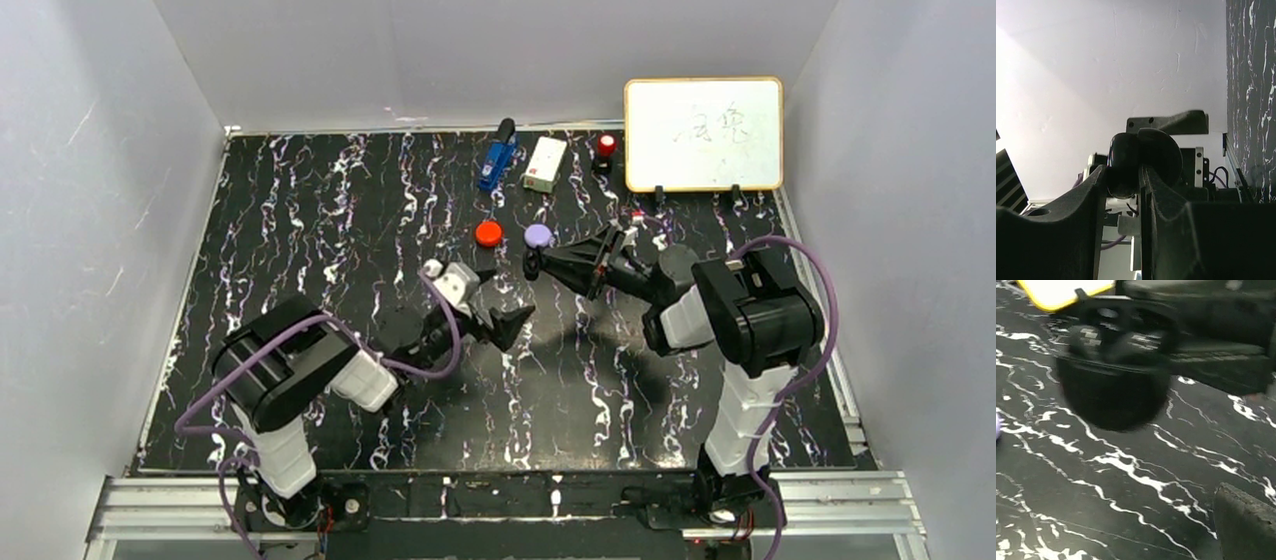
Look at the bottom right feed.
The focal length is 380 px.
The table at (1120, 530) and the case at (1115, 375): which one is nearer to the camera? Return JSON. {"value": "case"}
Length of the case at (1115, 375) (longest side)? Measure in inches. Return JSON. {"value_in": 1.6}
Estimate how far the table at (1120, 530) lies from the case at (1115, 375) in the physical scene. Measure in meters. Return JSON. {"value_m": 0.166}
